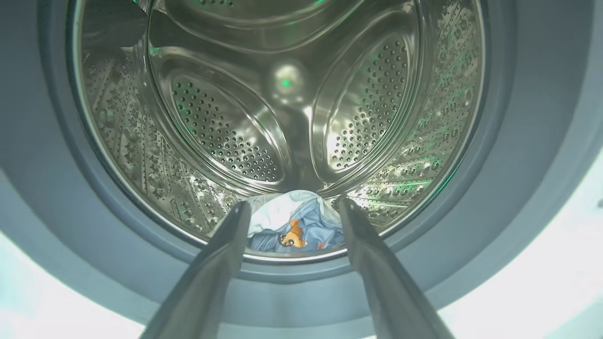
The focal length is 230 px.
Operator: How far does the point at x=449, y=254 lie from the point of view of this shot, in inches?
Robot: 6.6 in.
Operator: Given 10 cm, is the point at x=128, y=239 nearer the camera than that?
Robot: No.
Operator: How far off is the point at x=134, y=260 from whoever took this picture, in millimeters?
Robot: 167 mm.
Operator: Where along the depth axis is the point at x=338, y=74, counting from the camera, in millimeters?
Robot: 417 mm.
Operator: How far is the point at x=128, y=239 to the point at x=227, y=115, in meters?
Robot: 0.323 m.
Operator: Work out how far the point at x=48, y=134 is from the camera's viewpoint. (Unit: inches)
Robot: 5.0 in.
